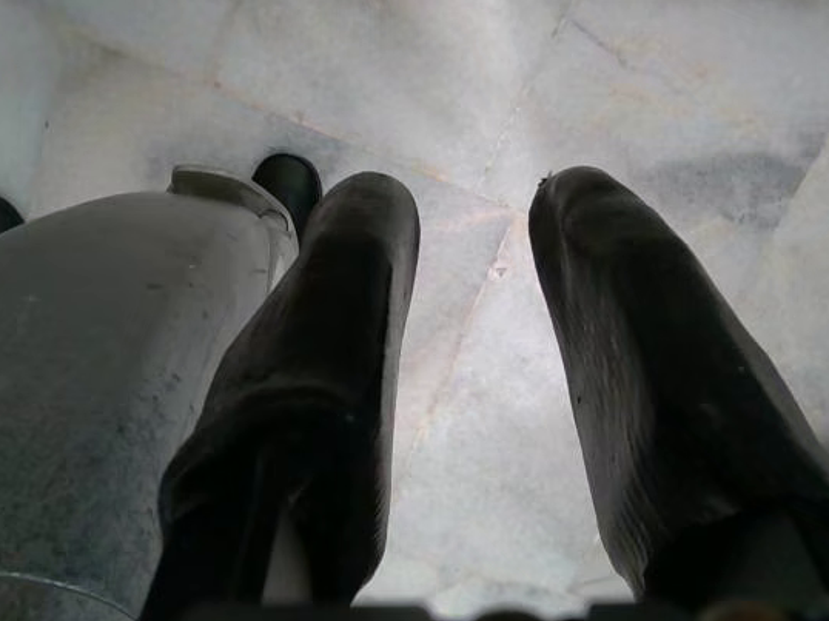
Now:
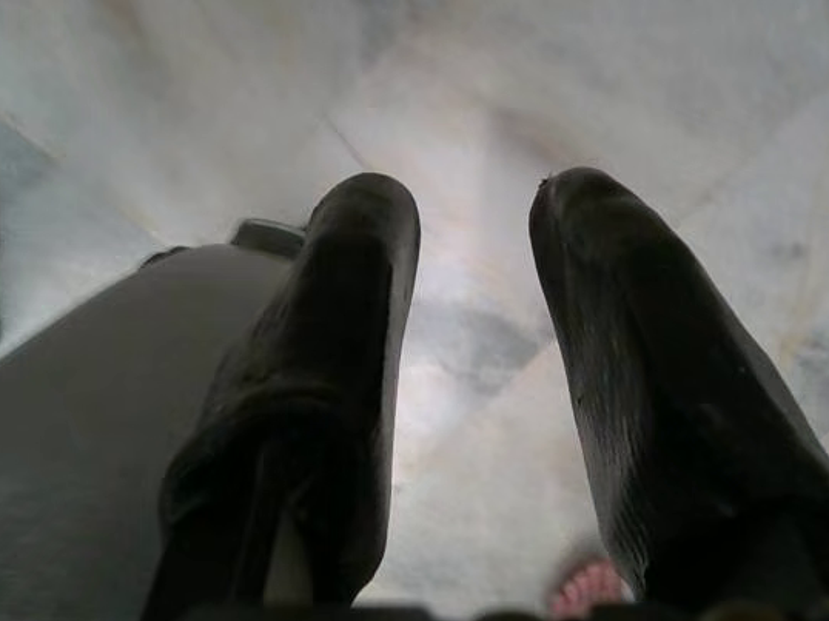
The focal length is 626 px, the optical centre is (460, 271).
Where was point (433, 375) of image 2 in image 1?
[718, 230]
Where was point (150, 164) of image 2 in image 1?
[424, 114]
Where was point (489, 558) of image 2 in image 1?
[813, 380]
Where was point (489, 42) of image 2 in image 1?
out of view
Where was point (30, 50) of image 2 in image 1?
[291, 45]
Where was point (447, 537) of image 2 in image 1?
hidden
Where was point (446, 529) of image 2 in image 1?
hidden
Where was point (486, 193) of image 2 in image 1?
[728, 39]
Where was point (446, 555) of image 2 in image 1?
hidden
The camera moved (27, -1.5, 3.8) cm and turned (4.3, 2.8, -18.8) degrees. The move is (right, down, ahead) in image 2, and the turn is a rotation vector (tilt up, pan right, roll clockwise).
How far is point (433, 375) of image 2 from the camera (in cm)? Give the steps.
In image 1: (718, 230)
Lens distortion: small
With the camera's turn undone = (718, 230) rotated by (-4.3, -2.8, 18.8) degrees = (676, 356)
Parallax in x = 676 - 433 = 243 px
Pixels from centre = 676 - 460 = 216 px
Depth = (focal length · move right - pixels from centre · move ahead) / parallax = (626 · 27 - 216 · 3.8) / 243 = (16902 - 820.8) / 243 = 16081.2 / 243 = 66.2 cm
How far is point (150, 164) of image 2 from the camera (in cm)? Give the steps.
In image 1: (424, 114)
Lens distortion: small
With the camera's turn undone = (424, 114) rotated by (-4.3, -2.8, 18.8) degrees = (439, 154)
Parallax in x = 439 - 150 = 289 px
Pixels from centre = 439 - 460 = -21 px
Depth = (focal length · move right - pixels from centre · move ahead) / parallax = (626 · 27 - (-21) · 3.8) / 289 = (16902 - (-79.8)) / 289 = 16981.8 / 289 = 58.8 cm
